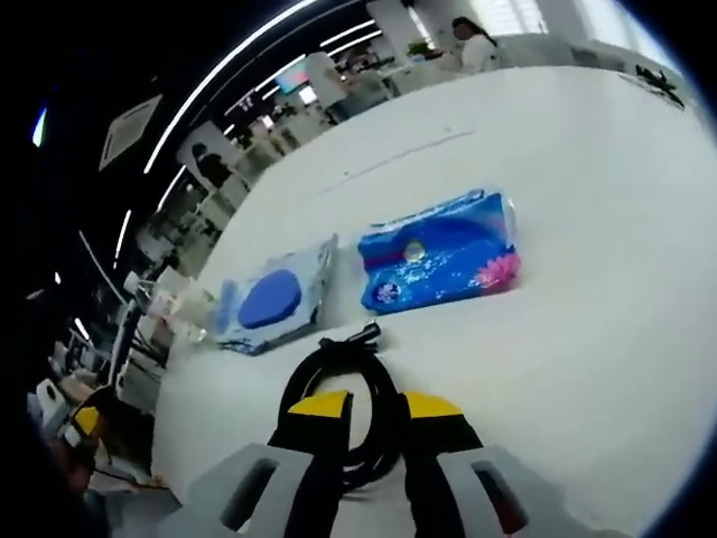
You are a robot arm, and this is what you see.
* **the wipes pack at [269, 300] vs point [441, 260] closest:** point [441, 260]
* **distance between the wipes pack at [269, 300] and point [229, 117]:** 3.717 meters
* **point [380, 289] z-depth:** 0.198 meters
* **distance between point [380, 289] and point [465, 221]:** 0.091 meters
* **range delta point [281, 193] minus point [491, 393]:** 0.440 meters
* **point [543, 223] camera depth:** 0.160 meters
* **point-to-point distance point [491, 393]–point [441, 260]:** 0.110 meters
